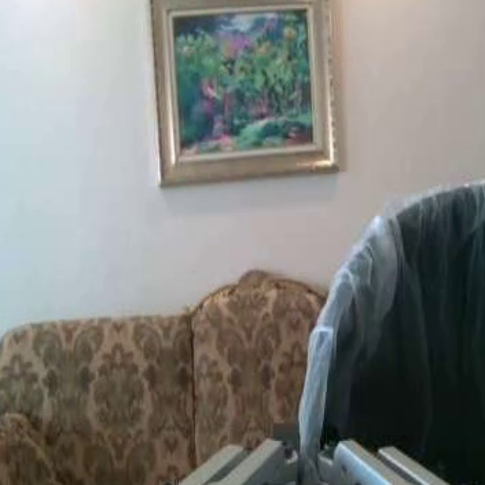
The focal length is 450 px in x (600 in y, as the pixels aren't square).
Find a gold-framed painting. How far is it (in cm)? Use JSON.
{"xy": [243, 74], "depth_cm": 196.2}
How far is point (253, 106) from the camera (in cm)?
197.1
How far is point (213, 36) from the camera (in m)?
1.945
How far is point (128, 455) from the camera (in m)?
1.578
